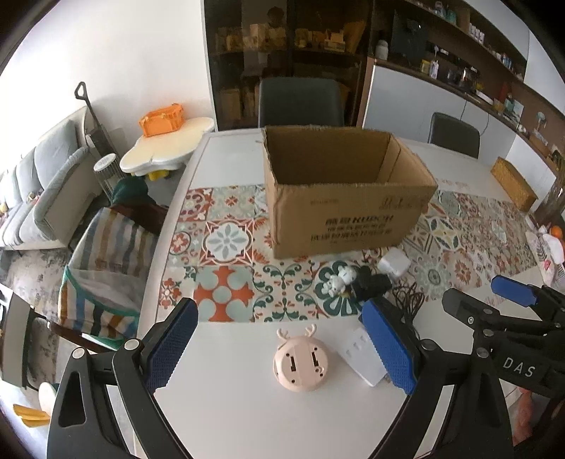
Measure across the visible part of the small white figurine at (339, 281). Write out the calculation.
Actual size ~ 5.1 cm
Edge pixels: (328, 294), (352, 267)
Size in the image = sqrt((352 - 328)**2 + (294 - 267)**2) = 36 px
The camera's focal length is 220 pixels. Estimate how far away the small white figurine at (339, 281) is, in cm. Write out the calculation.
Distance from the camera = focal length * actual size / size in the image = 220 * 5.1 / 36 = 31.2 cm
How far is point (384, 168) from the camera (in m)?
0.366
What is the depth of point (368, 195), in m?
0.236
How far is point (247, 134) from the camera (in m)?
0.601
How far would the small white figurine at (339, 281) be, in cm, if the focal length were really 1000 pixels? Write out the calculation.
Distance from the camera = focal length * actual size / size in the image = 1000 * 5.1 / 36 = 141.7 cm
